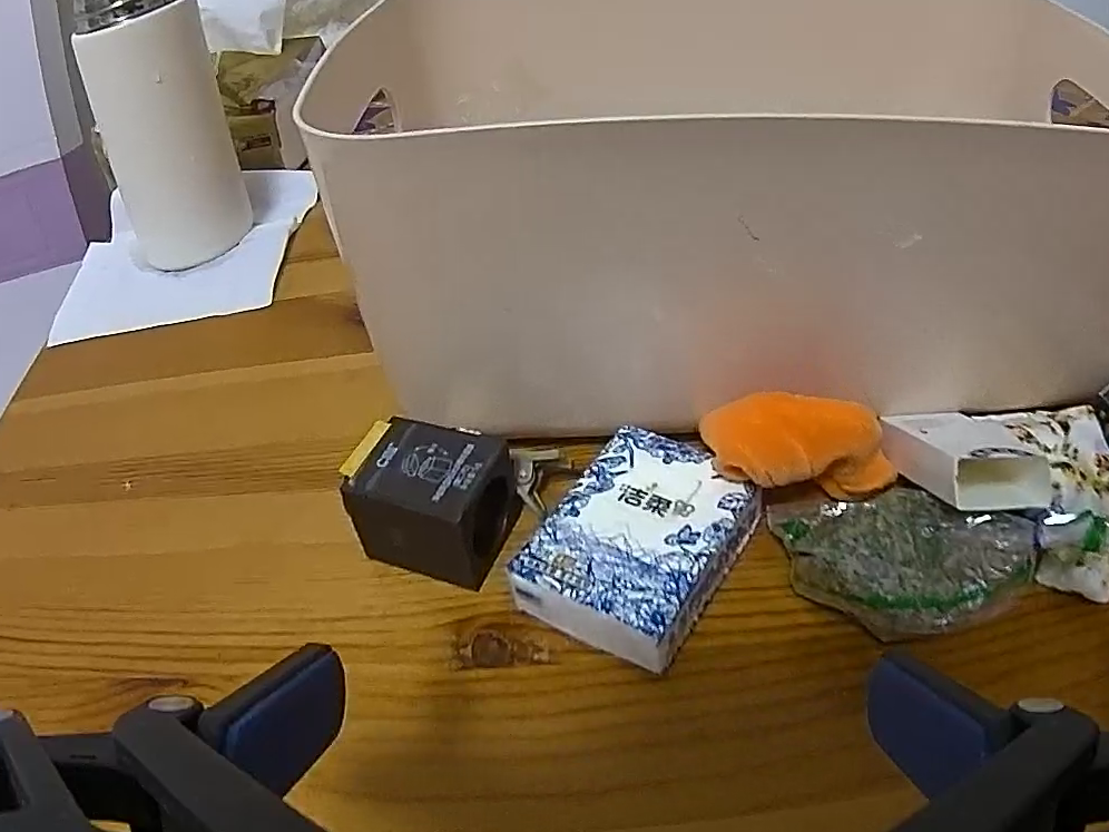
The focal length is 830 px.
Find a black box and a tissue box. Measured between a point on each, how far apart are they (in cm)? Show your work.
Black box: at (431, 500), depth ≈ 22.0 cm
Tissue box: at (622, 566), depth ≈ 21.3 cm
Offset across the image ≈ 5.4 cm
Depth offset = 22.0 − 21.3 = 0.7 cm
Distance = √(offset across the image² + depth offset²) = √(5.4² + 0.7²) = 5.4 cm
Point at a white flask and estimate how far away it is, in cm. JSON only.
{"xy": [140, 43], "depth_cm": 29.7}
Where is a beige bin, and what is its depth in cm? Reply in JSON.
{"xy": [660, 189], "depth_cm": 19.9}
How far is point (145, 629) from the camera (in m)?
0.229
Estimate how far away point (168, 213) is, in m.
0.357
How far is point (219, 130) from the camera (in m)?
0.360
